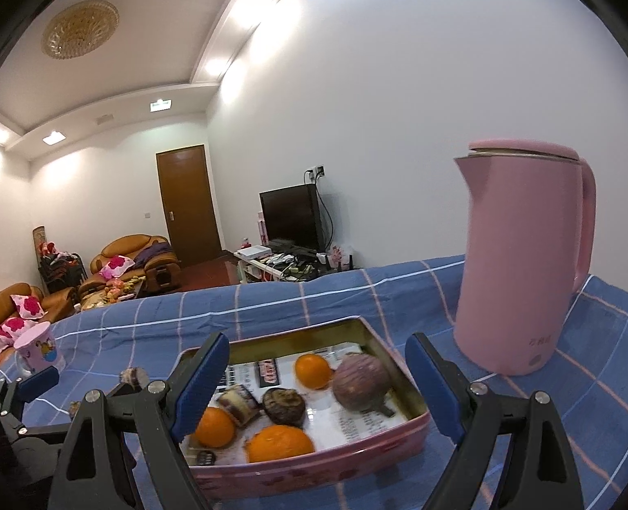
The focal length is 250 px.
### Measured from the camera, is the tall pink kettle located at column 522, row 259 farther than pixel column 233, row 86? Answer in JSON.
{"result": false}

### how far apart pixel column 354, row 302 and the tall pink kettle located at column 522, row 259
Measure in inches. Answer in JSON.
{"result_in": 8.0}

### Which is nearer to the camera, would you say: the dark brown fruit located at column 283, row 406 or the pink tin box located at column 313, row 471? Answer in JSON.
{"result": "pink tin box"}

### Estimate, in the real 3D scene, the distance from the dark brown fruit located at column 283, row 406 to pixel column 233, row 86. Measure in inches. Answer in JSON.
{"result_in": 135.2}

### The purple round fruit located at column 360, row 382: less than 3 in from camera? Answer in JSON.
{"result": false}

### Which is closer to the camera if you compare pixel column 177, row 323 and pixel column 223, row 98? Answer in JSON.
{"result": "pixel column 177, row 323"}

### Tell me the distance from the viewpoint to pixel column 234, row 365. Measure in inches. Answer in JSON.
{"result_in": 9.9}

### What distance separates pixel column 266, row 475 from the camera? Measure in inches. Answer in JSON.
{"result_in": 4.1}

